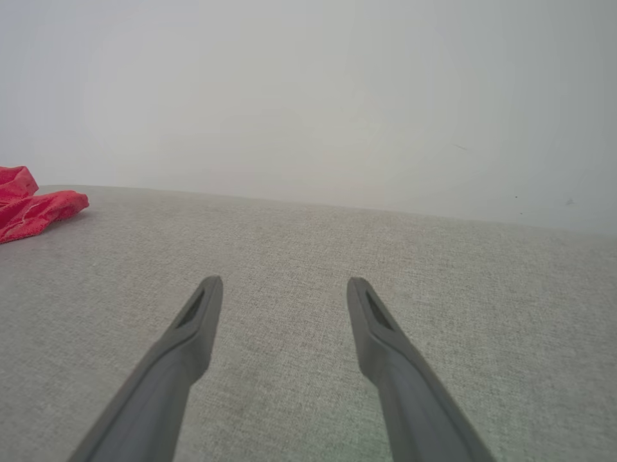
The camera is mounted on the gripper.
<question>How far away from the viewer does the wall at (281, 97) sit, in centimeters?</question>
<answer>46.3 centimeters.</answer>
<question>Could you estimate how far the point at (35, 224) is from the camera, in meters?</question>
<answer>Estimated at 0.273 meters.</answer>
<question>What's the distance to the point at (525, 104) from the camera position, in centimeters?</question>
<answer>Somewhere near 39.3 centimeters.</answer>
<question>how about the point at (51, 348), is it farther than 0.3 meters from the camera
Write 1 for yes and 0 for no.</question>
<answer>0</answer>
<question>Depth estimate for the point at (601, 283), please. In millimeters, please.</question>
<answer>About 205 millimeters.</answer>
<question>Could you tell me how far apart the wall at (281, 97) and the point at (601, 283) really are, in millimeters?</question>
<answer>roughly 406 millimeters</answer>
